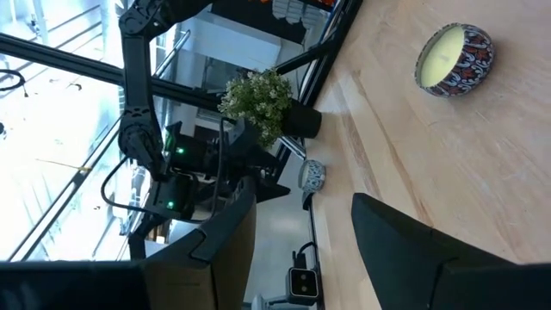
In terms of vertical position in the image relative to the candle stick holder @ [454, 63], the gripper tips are further down.
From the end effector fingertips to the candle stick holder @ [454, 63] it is 20.6 centimeters.
